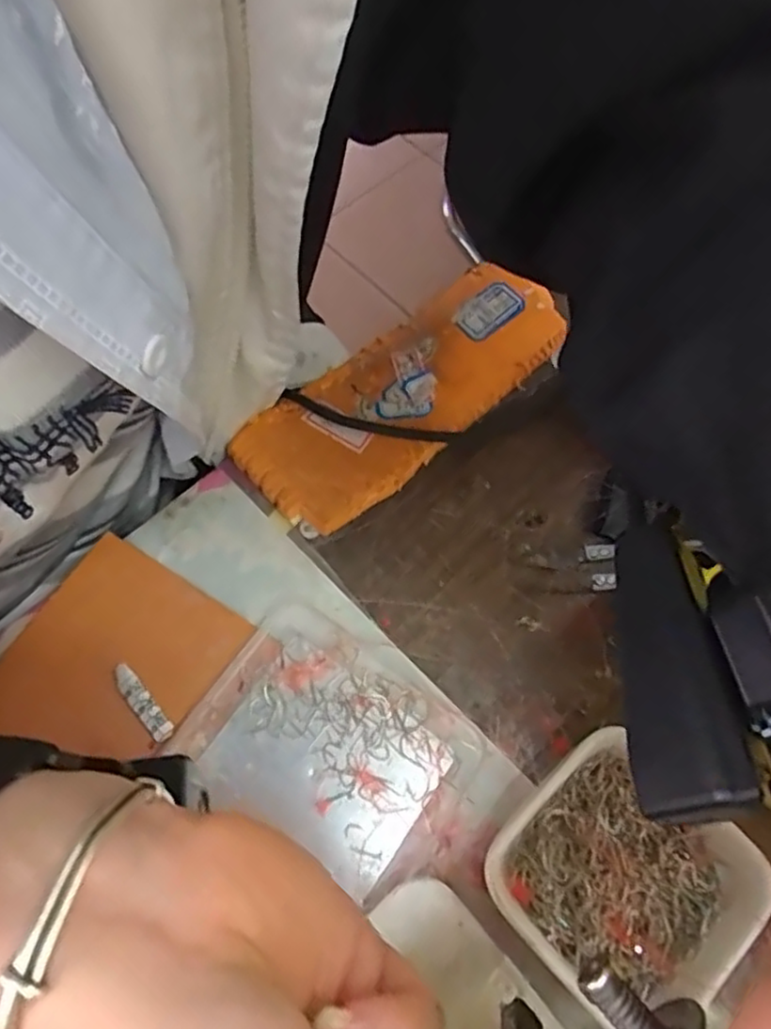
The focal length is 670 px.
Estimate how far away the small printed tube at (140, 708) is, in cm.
27.7
